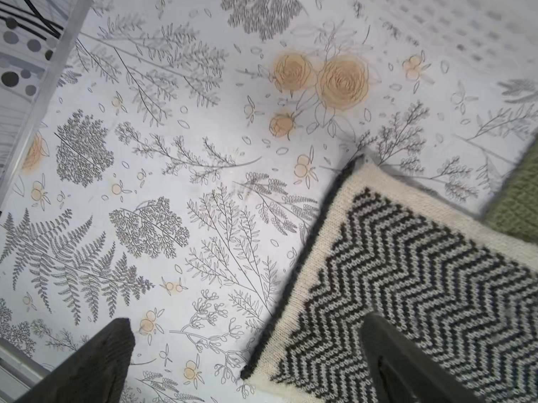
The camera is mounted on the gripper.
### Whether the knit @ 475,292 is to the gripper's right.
yes

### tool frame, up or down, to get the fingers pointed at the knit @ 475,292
down

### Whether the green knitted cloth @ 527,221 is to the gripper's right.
yes

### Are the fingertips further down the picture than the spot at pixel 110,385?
no

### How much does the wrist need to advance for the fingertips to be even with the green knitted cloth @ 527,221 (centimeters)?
8.5 cm

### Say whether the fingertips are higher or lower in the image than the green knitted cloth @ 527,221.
lower

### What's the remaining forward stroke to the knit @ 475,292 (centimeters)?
6.9 cm

